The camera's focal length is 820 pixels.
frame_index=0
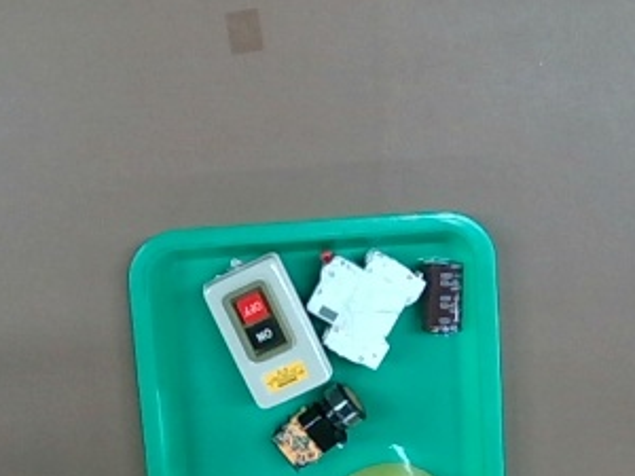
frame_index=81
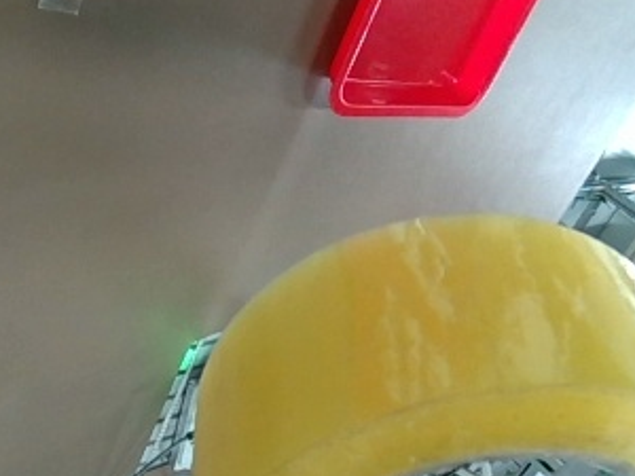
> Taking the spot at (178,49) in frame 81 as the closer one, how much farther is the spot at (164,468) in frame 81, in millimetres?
417 millimeters
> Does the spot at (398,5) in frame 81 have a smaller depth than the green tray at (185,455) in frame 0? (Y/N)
N
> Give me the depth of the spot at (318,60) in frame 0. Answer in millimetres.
605 millimeters
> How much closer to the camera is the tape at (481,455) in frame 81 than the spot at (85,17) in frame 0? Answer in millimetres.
478 millimeters
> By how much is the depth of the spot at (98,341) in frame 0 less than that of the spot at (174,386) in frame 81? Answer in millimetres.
353 millimeters
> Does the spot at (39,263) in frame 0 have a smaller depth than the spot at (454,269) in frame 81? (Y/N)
N
